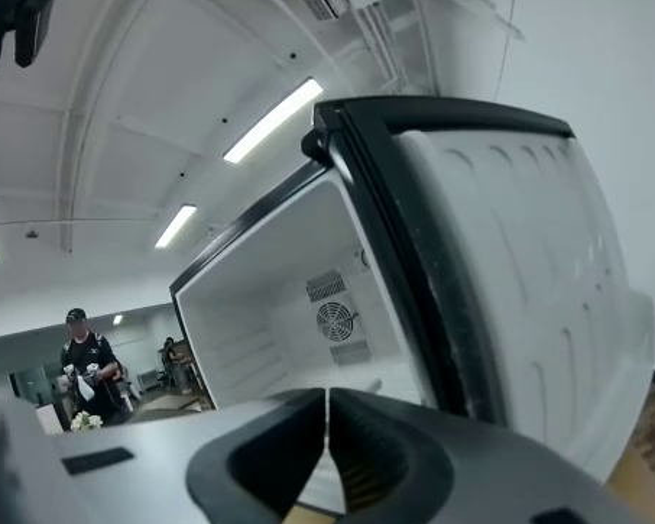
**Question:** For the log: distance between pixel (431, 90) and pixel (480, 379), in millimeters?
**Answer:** 3493 millimeters

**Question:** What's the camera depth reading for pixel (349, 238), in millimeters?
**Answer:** 364 millimeters

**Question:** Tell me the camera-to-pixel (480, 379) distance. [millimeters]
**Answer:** 100 millimeters

